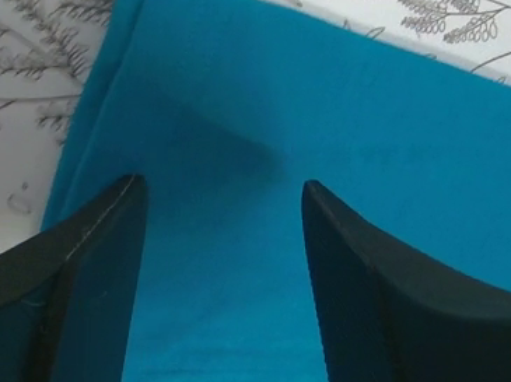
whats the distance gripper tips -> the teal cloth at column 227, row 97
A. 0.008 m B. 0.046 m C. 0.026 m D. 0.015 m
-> C
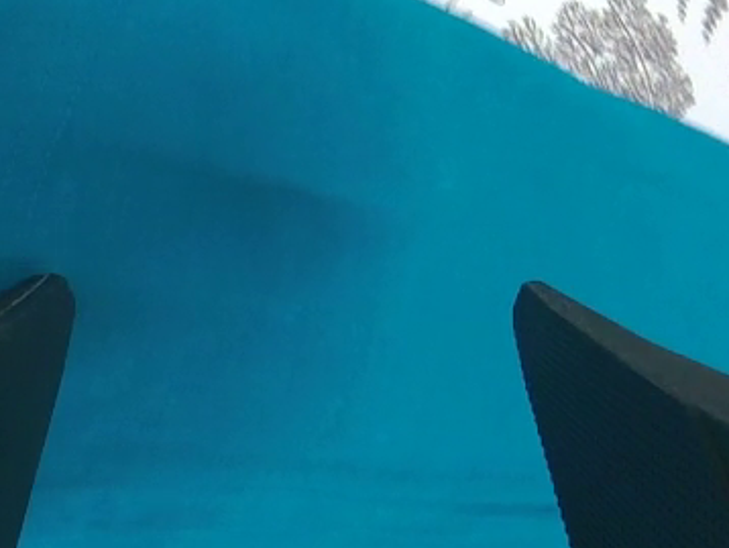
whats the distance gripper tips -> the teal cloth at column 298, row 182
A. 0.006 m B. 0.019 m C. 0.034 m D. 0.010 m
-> C
